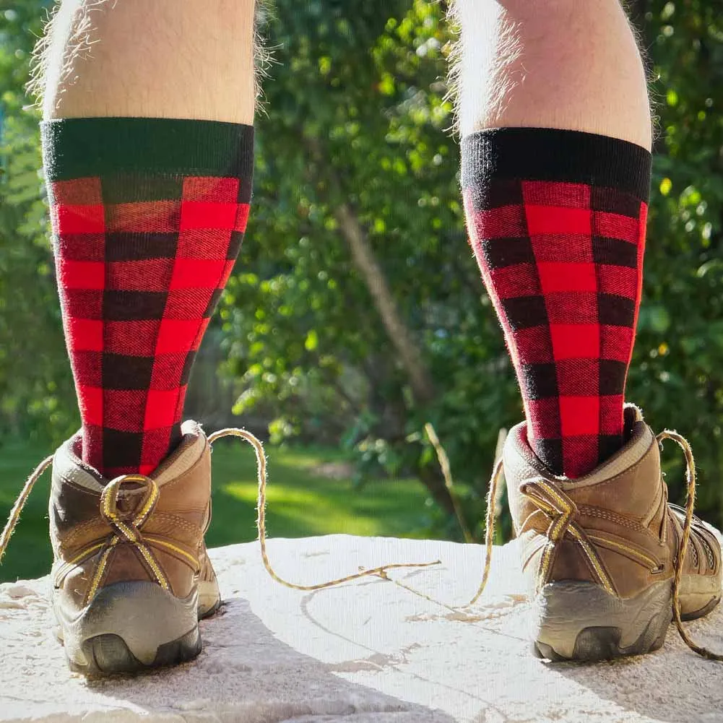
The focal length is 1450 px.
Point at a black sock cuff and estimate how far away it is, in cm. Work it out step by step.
Location: (146, 146)
Edge pixels: (43, 146), (253, 148)
Size in the image = sqrt((253 - 43)^2 + (148 - 146)^2) = 210 px
Physical size ≈ 11.8 cm
Distance = focal length * physical size / size in the image = 1450 * 11.8 / 210 = 81.5 cm
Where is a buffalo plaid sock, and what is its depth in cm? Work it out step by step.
Location: (142, 265)
Edge pixels: (122, 474), (154, 120)
Size in the image = sqrt((154 - 122)^2 + (474 - 120)^2) = 355 px
Physical size ≈ 20.2 cm
Distance = focal length * physical size / size in the image = 1450 * 20.2 / 355 = 82.5 cm
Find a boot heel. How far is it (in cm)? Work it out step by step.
Location: (599, 622)
Edge pixels: (534, 625), (671, 617)
Size in the image = sqrt((671 - 534)^2 + (625 - 617)^2) = 137 px
Physical size ≈ 7.8 cm
Distance = focal length * physical size / size in the image = 1450 * 7.8 / 137 = 82.6 cm
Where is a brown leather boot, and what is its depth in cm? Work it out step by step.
Location: (132, 560)
Edge pixels: (119, 671), (186, 422)
Size in the image = sqrt((186 - 119)^2 + (671 - 422)^2) = 258 px
Physical size ≈ 14.7 cm
Distance = focal length * physical size / size in the image = 1450 * 14.7 / 258 = 82.6 cm
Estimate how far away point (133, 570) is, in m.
0.817
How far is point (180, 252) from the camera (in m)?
0.823
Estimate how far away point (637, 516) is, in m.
0.838
